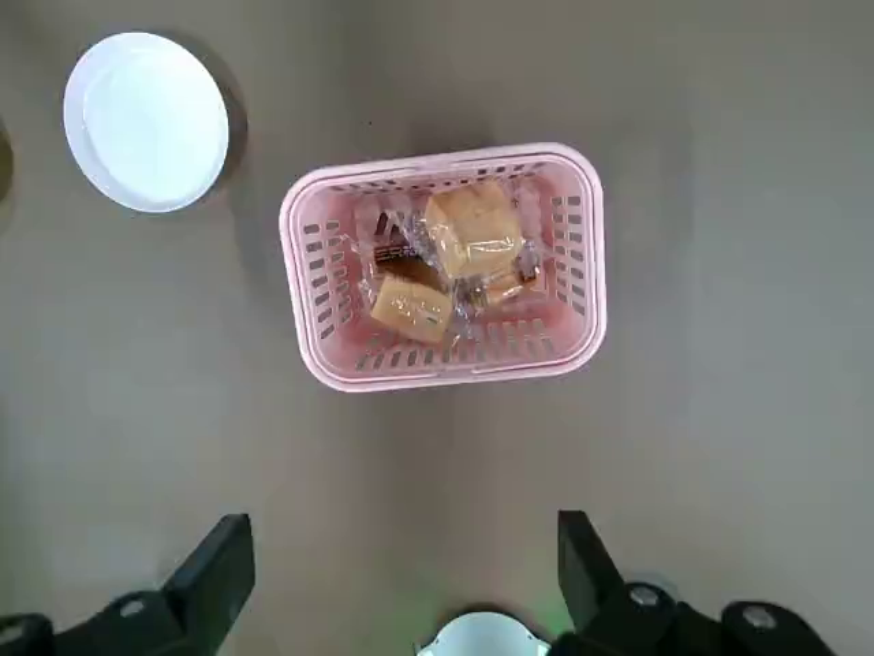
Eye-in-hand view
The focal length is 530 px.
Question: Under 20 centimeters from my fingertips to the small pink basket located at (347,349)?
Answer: No.

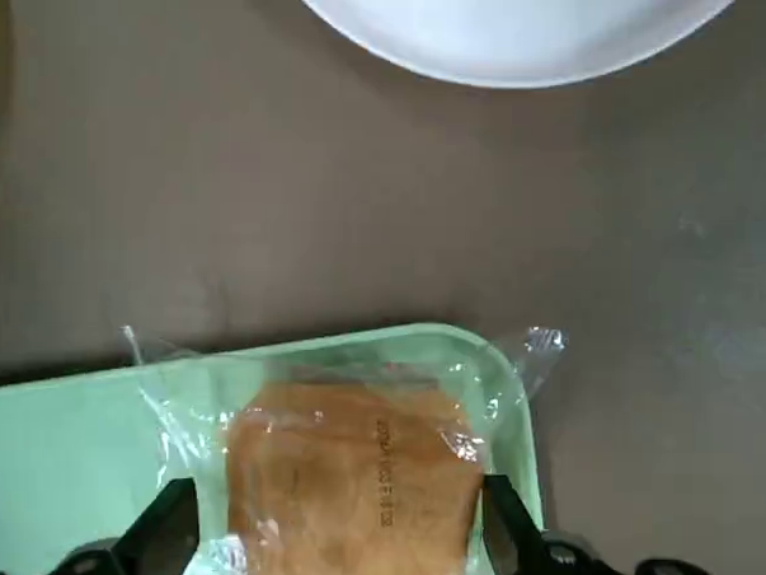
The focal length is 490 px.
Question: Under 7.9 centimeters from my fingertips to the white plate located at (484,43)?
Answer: No.

